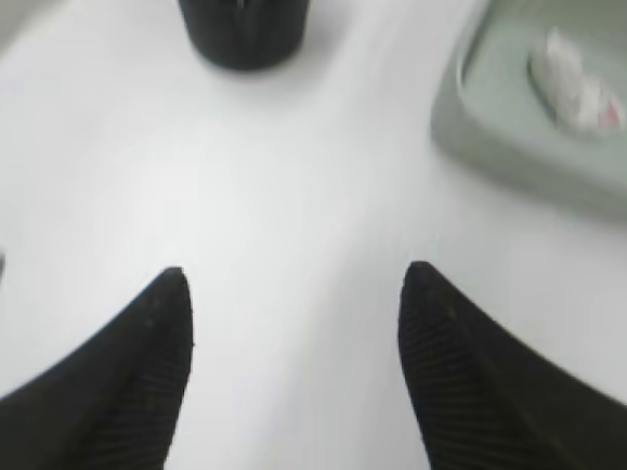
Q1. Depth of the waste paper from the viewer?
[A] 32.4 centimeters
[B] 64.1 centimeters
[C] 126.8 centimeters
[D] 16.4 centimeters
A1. [A]

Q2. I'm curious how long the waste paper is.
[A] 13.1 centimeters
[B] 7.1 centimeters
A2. [B]

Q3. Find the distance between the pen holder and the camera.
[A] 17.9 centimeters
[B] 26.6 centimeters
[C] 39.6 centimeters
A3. [B]

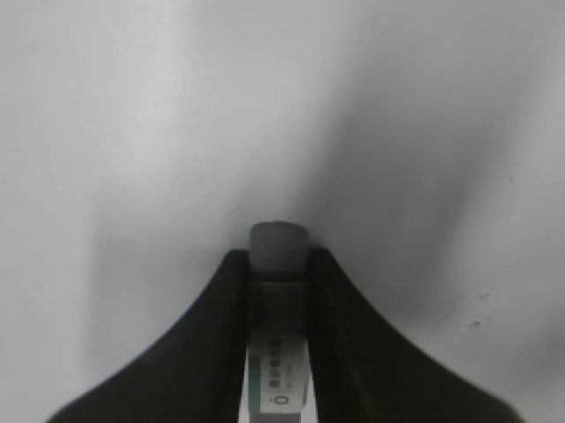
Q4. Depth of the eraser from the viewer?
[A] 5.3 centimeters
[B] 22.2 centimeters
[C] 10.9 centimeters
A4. [C]

